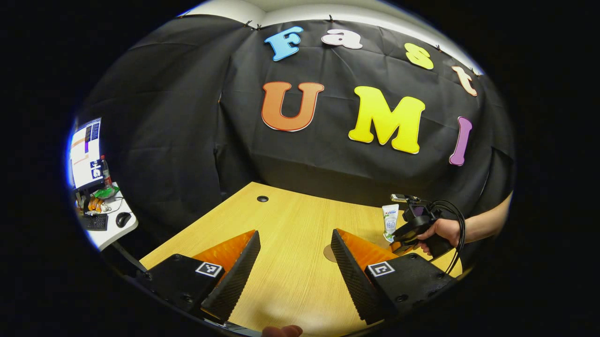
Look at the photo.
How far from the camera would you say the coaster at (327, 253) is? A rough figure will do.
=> 40cm
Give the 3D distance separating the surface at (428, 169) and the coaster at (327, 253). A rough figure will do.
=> 66cm
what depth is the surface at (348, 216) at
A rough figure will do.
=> 61cm
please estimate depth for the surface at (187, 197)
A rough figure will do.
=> 66cm
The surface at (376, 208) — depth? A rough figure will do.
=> 68cm
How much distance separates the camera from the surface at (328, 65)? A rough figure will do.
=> 54cm
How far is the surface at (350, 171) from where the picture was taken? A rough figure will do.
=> 67cm
